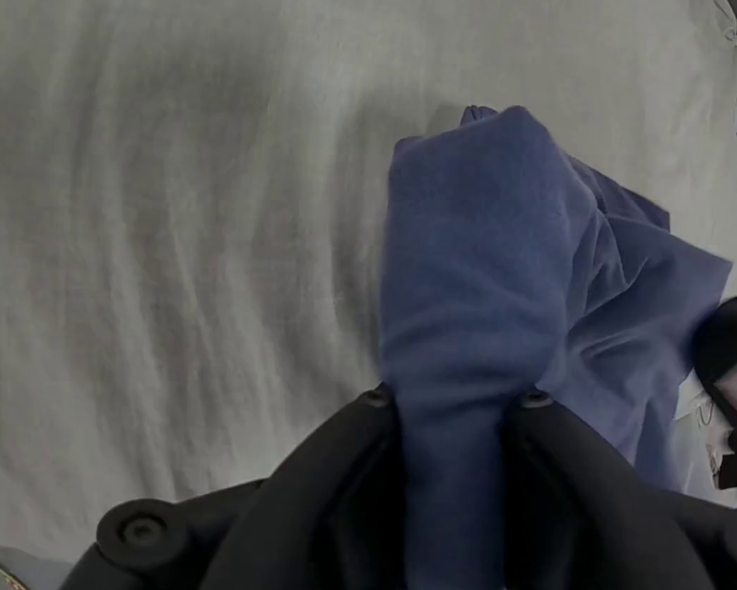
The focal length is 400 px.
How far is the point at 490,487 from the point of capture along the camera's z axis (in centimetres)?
8.8

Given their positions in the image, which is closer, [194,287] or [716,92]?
[194,287]

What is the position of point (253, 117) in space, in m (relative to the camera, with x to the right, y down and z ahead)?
(-0.038, -0.052, 0.114)

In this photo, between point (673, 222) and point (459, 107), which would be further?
point (673, 222)

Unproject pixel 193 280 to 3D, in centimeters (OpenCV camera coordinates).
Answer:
(-5.0, -0.2, 10.9)

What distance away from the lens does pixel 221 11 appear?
105 millimetres

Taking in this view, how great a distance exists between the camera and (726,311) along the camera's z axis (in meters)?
0.09

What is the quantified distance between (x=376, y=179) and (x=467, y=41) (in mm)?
89

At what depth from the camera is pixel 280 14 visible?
115 millimetres

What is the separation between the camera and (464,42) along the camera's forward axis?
0.502 ft

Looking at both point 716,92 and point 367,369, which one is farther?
point 716,92

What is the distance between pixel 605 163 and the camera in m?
0.21

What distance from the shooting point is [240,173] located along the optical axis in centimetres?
11.3

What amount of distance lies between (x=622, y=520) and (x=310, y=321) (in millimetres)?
98

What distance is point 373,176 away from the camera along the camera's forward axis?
13.3cm

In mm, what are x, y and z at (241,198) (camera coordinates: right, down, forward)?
(-38, -27, 114)

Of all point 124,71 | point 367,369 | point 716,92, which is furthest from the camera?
point 716,92

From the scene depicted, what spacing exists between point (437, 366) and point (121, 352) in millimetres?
85

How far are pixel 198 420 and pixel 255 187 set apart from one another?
2.76 inches

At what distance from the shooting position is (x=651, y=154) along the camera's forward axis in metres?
0.24

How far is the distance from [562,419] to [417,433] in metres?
0.03

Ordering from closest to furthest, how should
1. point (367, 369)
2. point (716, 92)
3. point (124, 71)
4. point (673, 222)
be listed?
point (124, 71) → point (367, 369) → point (673, 222) → point (716, 92)

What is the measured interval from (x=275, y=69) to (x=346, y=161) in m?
0.04
